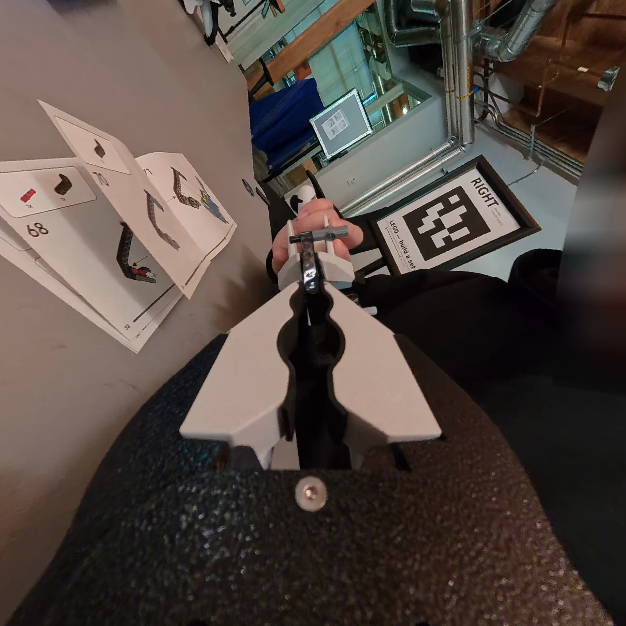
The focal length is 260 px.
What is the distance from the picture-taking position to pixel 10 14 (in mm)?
193

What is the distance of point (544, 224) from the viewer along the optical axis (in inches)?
102.57

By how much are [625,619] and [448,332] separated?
251 mm

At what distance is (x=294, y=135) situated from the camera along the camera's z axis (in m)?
2.503

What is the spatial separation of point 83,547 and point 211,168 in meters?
0.447

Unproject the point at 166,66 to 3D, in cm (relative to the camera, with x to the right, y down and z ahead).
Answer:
(-23.1, -38.8, 41.4)

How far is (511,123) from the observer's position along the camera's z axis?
318.4cm

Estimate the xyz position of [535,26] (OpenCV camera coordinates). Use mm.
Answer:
(1803, -2318, 2128)

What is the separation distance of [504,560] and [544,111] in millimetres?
4300

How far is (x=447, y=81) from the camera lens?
3034mm

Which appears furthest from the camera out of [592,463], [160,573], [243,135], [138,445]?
[243,135]

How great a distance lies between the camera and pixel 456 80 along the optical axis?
2925 millimetres

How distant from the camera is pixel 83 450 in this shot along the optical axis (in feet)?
0.401

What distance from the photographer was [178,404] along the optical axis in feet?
0.233

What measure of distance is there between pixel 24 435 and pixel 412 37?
17.281 feet

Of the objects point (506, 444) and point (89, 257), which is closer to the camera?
point (506, 444)

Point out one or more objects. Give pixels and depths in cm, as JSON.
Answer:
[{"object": "framed black-and-white marker sign", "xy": [450, 216], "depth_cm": 64.8}, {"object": "open instruction booklet", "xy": [101, 237], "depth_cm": 17.0}, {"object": "thin black beam", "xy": [309, 267], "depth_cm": 15.8}, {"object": "grey table", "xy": [101, 67], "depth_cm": 26.3}]

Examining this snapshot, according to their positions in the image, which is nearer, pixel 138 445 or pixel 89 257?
pixel 138 445
